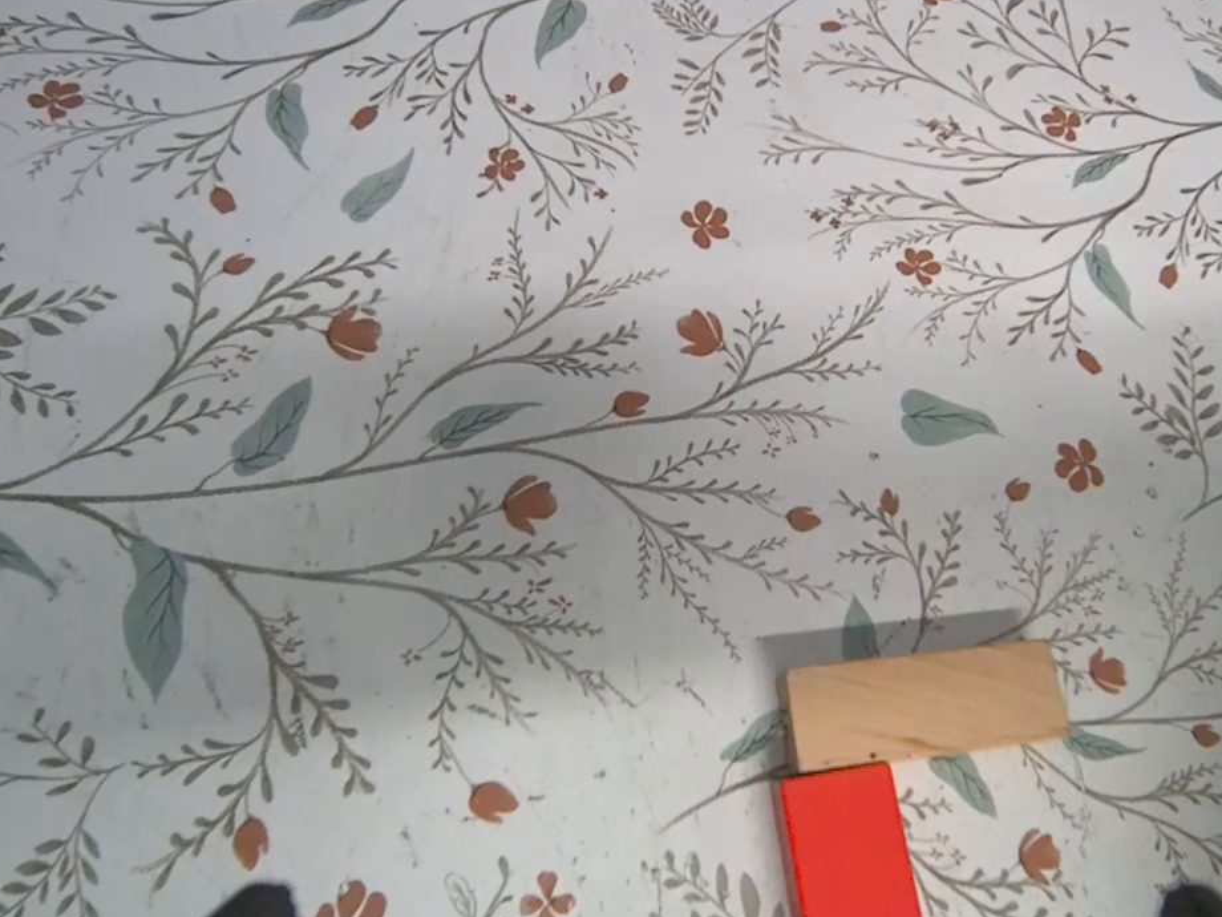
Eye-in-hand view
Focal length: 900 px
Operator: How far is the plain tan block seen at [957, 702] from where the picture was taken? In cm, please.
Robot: 23.6 cm
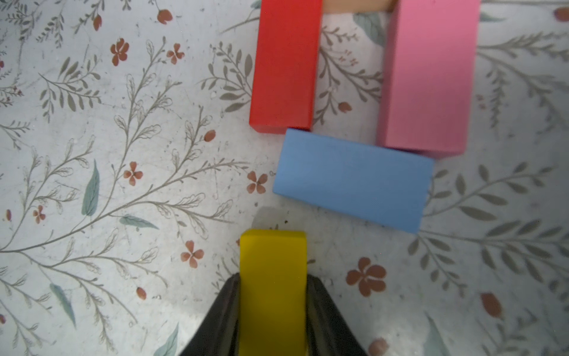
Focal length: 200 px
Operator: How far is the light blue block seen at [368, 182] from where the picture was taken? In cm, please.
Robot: 8.1 cm
